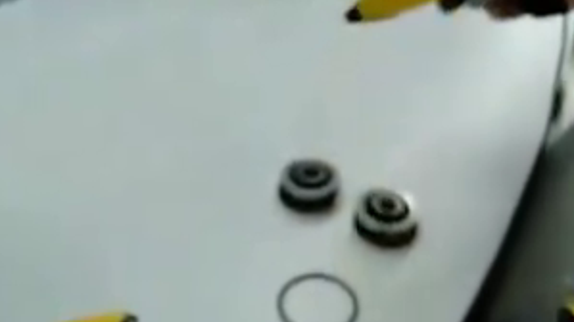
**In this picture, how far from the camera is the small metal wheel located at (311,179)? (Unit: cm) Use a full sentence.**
In this image, the depth of the small metal wheel located at (311,179) is roughly 27.7 centimetres.

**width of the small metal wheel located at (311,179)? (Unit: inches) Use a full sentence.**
From the image, the width of the small metal wheel located at (311,179) is estimated at 1.6 inches.

